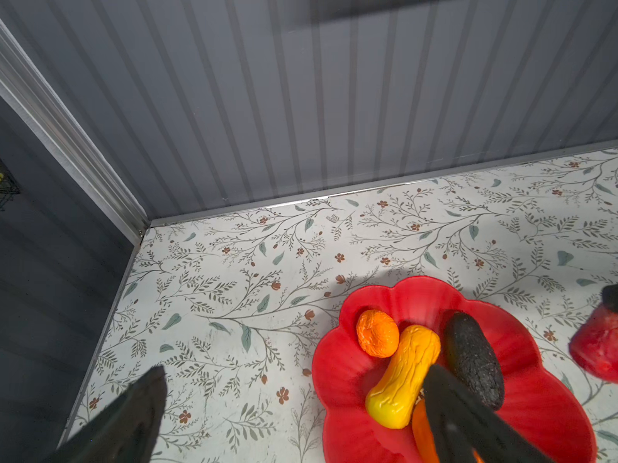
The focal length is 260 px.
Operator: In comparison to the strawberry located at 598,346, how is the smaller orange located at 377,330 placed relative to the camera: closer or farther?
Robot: farther
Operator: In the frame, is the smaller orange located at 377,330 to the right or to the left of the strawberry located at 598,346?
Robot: left
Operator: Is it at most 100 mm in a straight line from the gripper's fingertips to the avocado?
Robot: nope
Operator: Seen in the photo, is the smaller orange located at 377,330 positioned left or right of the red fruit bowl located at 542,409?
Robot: left
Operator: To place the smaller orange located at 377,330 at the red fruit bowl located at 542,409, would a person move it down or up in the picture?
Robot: down
